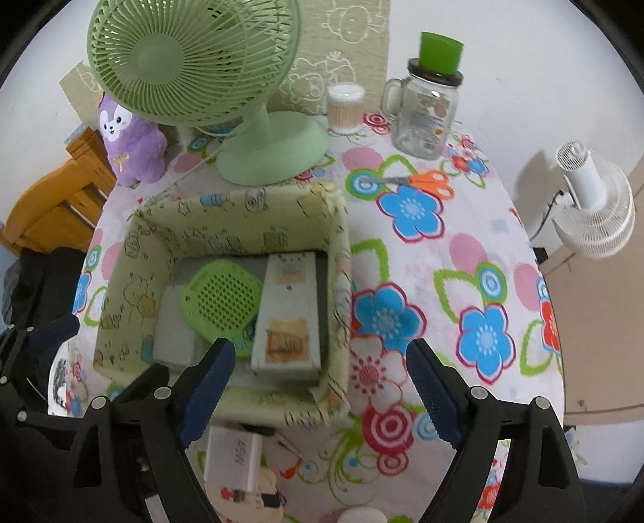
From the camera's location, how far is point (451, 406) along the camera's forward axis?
0.211 feet

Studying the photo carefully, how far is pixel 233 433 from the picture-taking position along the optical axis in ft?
0.560

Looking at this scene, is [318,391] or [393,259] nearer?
[318,391]

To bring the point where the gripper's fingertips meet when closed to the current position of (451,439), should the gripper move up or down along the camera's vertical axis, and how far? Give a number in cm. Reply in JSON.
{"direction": "down", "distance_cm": 1.7}

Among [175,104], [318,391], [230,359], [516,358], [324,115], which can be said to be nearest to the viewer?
[230,359]

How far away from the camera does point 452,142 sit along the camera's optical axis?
33.3 centimetres

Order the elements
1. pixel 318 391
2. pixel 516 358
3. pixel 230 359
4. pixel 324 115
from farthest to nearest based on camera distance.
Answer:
1. pixel 324 115
2. pixel 516 358
3. pixel 318 391
4. pixel 230 359

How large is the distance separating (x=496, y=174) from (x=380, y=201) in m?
0.225

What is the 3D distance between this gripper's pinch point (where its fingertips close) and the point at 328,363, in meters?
0.014

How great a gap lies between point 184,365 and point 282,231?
0.146 metres

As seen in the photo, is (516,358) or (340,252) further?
(516,358)

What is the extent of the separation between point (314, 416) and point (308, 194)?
0.468ft

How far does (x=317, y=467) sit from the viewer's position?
6.92 inches

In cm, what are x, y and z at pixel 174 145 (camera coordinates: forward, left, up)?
(38.3, 29.0, 25.9)

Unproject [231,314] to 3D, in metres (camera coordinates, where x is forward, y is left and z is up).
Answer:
(0.203, 0.076, -0.033)

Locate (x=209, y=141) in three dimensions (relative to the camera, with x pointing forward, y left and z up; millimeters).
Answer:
(371, 201, 245)

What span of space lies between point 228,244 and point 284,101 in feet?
0.994

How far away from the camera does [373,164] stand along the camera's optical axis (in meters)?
0.312

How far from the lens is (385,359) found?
0.699 feet

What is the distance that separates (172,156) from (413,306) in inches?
18.57

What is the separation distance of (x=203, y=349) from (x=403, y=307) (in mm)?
191

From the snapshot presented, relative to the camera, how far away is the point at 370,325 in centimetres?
22.7

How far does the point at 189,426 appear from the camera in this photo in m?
0.060

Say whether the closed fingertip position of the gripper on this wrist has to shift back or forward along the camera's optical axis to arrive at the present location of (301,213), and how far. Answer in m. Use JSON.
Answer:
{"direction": "forward", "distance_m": 0.058}

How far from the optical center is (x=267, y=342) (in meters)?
0.157

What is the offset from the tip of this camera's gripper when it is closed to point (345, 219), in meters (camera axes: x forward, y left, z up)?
(0.030, -0.015, 0.073)

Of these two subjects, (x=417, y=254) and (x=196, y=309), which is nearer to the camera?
(x=196, y=309)
